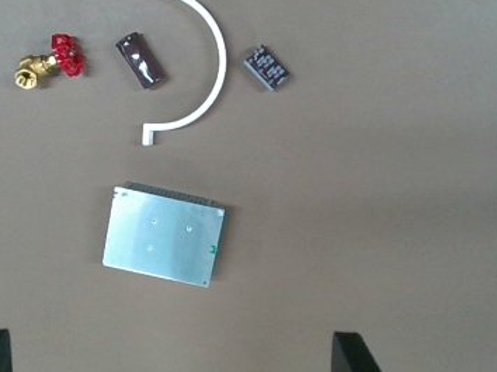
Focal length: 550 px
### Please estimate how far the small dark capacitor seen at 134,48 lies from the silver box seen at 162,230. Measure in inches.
8.4 inches

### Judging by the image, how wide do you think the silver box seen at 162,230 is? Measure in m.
0.130 metres

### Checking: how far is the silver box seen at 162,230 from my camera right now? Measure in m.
0.636 metres

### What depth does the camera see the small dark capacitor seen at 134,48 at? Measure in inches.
24.3 inches

